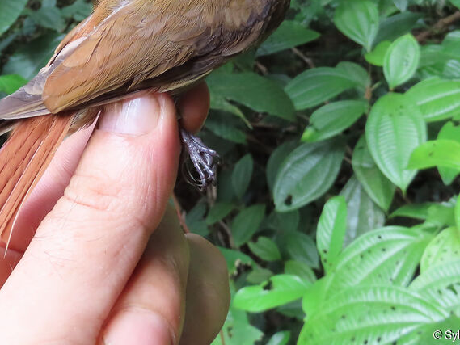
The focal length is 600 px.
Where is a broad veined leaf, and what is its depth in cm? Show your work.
Location: (380, 258)
Edge pixels: (327, 279), (431, 237)
Apparent size = √((431 − 327)² + (279 − 237)²) = 112 px
Real size ≈ 7.6 cm
Depth = focal length × real size ÷ apparent size = 600 × 7.6 ÷ 112 = 40.7 cm
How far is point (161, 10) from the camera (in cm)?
36.7
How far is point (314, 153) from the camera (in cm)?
55.4
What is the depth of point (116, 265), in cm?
33.6
